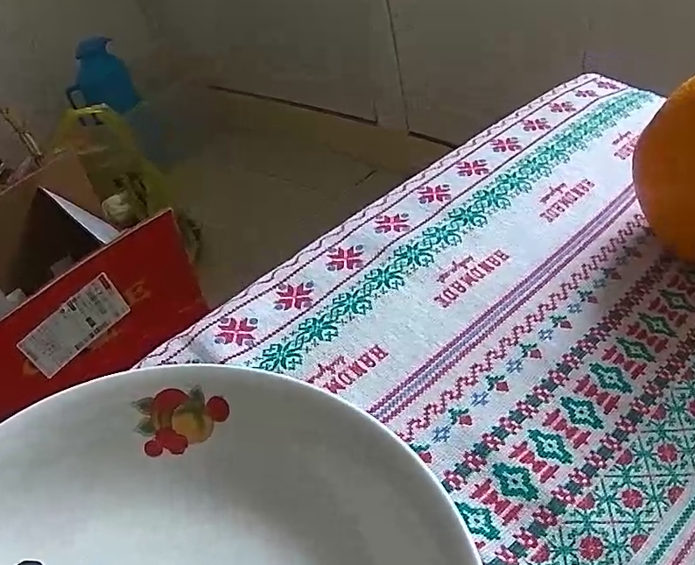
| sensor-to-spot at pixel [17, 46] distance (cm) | 141.2 |
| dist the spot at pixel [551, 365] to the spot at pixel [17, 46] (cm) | 161.2 |
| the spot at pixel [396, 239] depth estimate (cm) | 27.5 |
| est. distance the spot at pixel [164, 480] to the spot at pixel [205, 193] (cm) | 133.7 |
